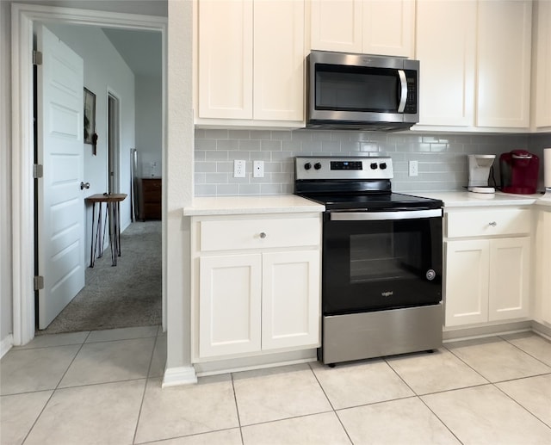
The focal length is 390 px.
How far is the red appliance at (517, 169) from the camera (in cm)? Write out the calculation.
Opposite edges: (519, 149), (519, 194)
Real size ≈ 31.3 cm
Size in the image = 194 − 149 = 45 px
Distance from the camera = focal length × real size / size in the image = 390 × 31.3 / 45 = 271.3 cm
